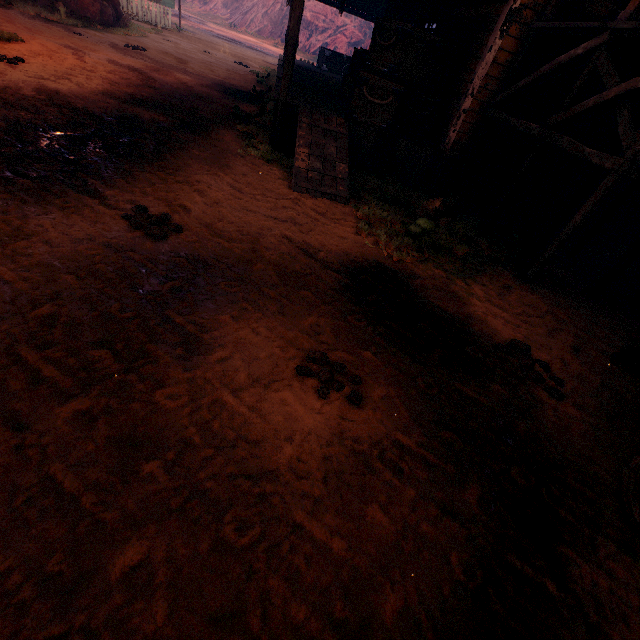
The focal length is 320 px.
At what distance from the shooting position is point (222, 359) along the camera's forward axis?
2.64 meters

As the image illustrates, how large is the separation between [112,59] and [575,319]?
45.0 feet

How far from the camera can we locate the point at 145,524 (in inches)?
67.4

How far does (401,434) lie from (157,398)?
1.84 metres

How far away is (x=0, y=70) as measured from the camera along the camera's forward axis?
636 cm

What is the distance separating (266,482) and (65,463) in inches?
44.8

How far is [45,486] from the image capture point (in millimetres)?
1718

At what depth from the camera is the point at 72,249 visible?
3133mm

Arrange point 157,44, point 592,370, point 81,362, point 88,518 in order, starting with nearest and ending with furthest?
point 88,518 < point 81,362 < point 592,370 < point 157,44

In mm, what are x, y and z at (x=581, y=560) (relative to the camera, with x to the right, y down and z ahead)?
(1788, 1644, 2188)

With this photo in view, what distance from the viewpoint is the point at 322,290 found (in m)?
3.74

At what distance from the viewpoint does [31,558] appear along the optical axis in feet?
4.95

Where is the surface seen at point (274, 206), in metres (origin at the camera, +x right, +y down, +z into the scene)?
(-0.72, -1.81, 5.09)

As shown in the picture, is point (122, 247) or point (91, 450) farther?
point (122, 247)

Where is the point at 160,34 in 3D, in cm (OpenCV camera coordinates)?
(-858, -1536, 1722)

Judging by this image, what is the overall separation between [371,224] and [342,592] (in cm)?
488

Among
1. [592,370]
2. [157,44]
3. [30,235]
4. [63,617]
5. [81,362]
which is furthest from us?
[157,44]

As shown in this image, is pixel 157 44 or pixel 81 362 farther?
pixel 157 44

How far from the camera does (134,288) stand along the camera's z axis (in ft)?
9.73

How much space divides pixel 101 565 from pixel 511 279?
6124mm

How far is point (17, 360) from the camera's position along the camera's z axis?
2.18 meters

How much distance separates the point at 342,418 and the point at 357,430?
145 mm

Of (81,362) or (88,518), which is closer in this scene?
(88,518)
